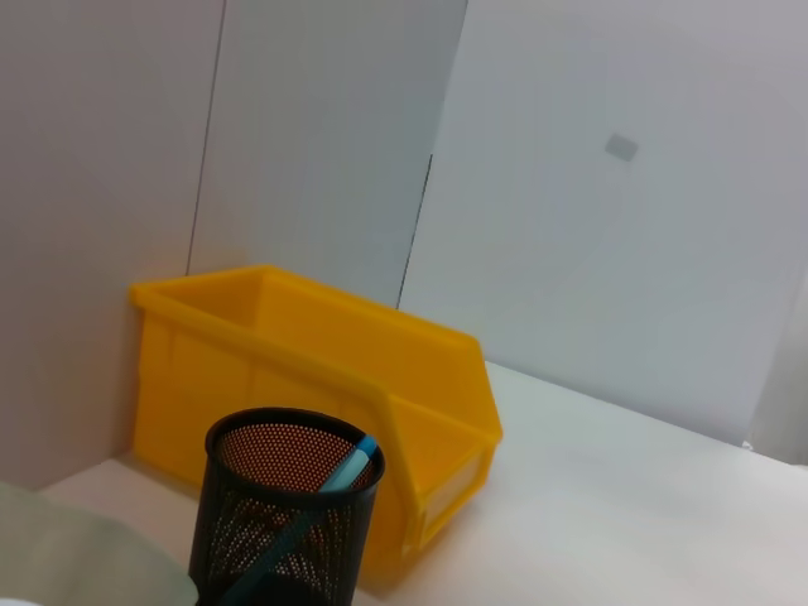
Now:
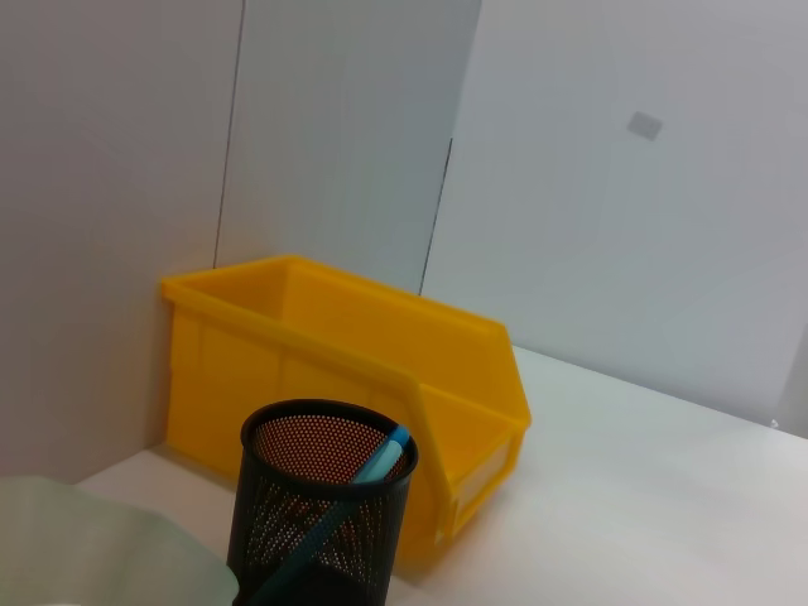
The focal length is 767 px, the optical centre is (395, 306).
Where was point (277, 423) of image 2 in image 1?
[243, 431]
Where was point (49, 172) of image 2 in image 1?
[19, 173]
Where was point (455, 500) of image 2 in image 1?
[423, 512]
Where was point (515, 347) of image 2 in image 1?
[488, 363]
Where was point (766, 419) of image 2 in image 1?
[739, 441]
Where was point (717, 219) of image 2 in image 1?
[691, 239]
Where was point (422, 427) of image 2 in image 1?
[391, 438]
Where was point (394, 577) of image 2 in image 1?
[358, 590]
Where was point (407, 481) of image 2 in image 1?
[373, 491]
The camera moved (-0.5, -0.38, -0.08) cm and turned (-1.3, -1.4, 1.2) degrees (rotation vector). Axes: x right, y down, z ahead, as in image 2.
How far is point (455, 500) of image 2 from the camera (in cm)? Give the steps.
Match in image 1: (423, 512)
Lens distortion: small
Corrected for the turn = (423, 512) rotated by (1.3, 1.4, -1.2) degrees = (446, 493)
Disparity in x = 446 - 455 = -9 px, too small to triangulate
Estimated depth: about 42.3 cm
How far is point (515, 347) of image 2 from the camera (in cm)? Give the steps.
Match in image 1: (488, 363)
Lens distortion: small
Corrected for the turn = (488, 363) rotated by (1.3, 1.4, -1.2) degrees = (508, 344)
Disparity in x = 508 - 515 = -7 px, too small to triangulate
Estimated depth: about 88.7 cm
